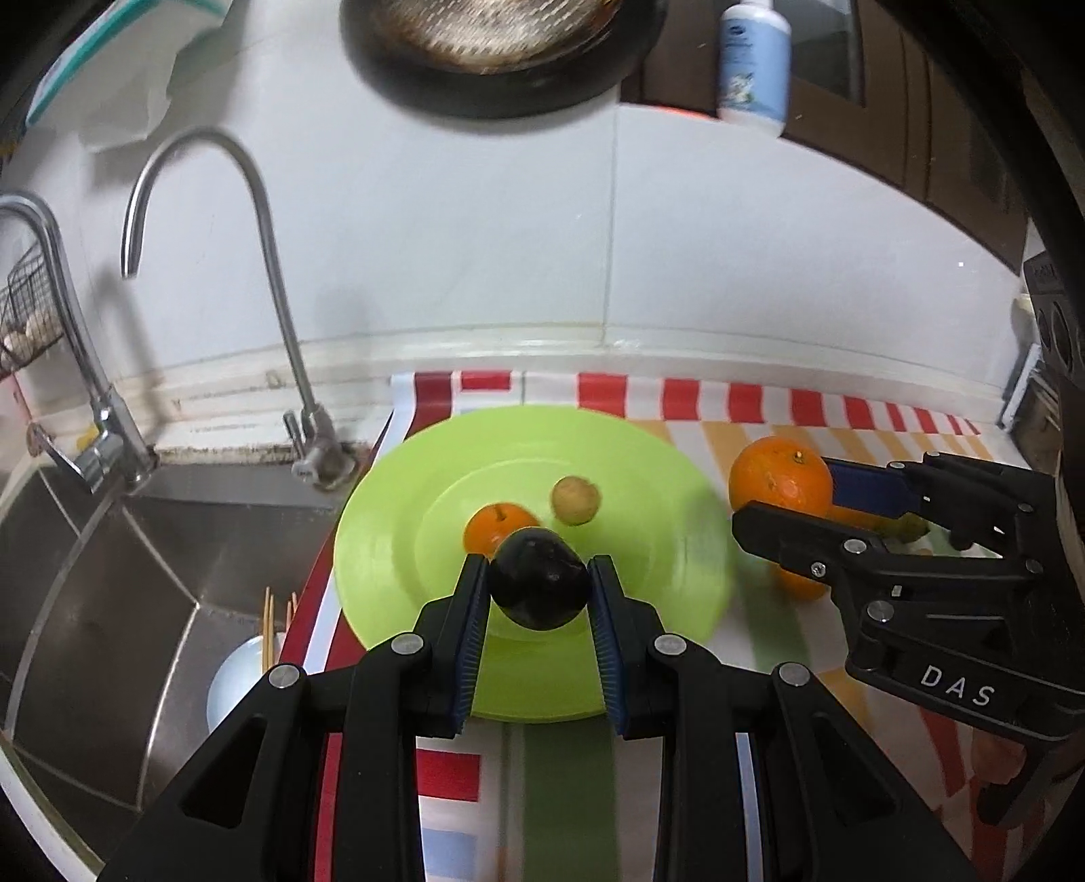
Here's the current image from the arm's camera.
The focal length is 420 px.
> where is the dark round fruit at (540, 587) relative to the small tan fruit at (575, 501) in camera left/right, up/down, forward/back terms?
0.8 inches to the left, 0.5 inches down, 4.8 inches back
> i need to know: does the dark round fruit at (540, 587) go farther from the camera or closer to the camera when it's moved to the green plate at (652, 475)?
farther
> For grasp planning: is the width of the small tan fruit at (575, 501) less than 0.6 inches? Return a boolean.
false
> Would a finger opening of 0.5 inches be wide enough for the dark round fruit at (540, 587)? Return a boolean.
false
